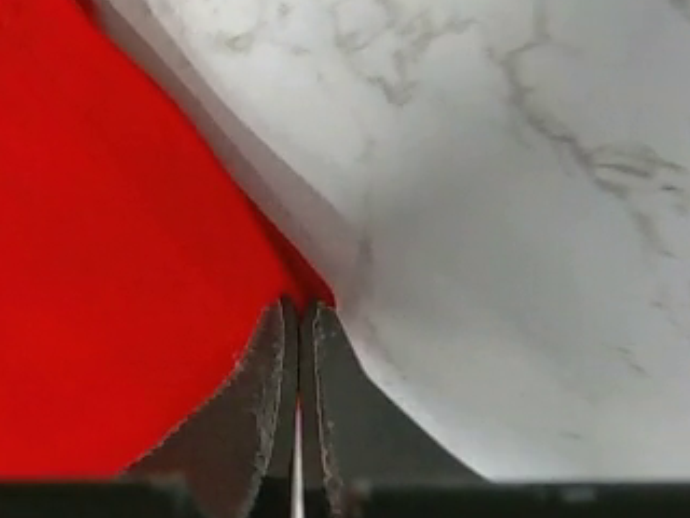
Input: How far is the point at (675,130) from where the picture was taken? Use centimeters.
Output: Looks like 12.4 centimeters.
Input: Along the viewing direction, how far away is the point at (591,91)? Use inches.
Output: 5.1 inches from the camera.
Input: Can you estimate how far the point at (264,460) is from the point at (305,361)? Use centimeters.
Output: 3.7 centimeters
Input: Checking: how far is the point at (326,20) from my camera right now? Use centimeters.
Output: Roughly 14.8 centimeters from the viewpoint.
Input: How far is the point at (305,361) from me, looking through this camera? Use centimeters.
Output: Approximately 12.0 centimeters.
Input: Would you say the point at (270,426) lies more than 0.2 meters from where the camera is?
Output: no
